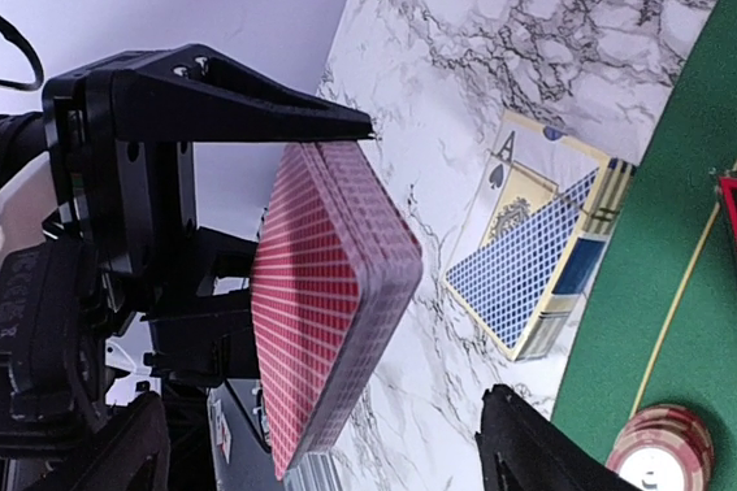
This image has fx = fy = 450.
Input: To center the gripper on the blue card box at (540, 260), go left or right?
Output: right
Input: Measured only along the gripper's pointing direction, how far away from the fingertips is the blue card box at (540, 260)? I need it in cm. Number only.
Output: 7.1
